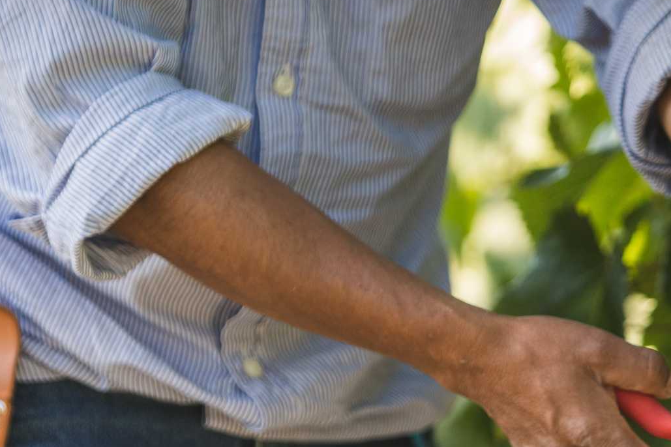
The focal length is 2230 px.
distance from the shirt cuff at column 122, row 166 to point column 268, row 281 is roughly 97 millimetres
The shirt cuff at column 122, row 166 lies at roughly 1154 millimetres from the camera.
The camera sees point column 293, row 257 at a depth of 1170 millimetres.
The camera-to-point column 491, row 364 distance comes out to 1172 millimetres.
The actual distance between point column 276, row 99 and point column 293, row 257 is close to 165 millimetres.
